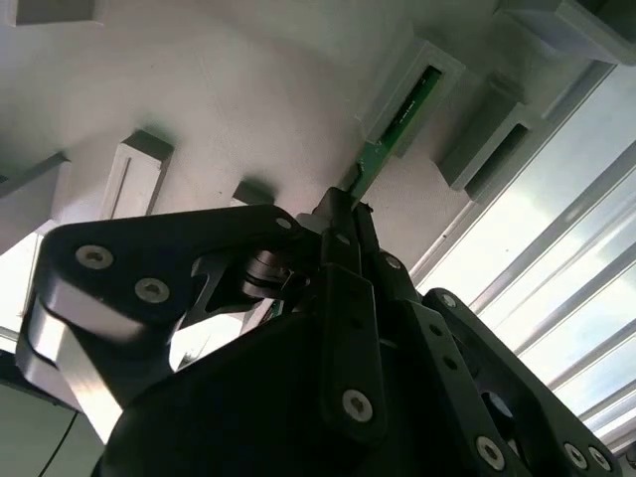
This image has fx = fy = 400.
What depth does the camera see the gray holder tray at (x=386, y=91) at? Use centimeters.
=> About 13.6 cm
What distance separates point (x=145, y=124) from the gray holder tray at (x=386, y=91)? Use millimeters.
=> About 95 mm
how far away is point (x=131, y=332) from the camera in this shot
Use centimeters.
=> About 6.9 cm
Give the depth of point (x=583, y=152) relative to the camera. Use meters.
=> About 0.162 m
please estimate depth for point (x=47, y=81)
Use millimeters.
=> About 150 mm
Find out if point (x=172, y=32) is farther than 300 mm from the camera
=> Nope
